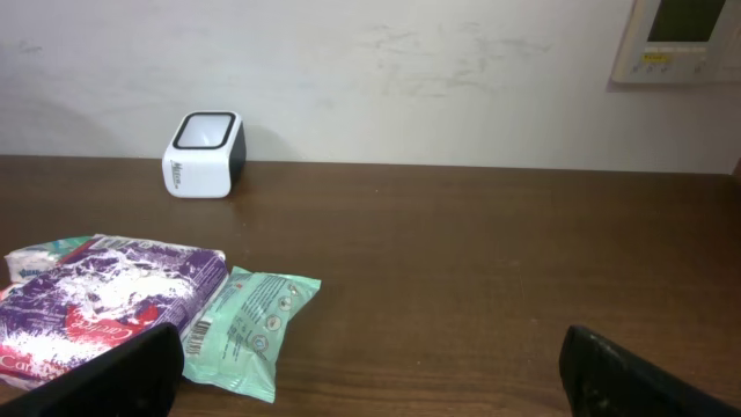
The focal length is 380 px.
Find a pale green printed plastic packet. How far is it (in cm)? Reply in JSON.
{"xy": [235, 337], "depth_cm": 25.9}
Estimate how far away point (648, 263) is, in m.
0.403
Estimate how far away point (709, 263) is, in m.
0.404
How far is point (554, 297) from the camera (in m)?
0.358
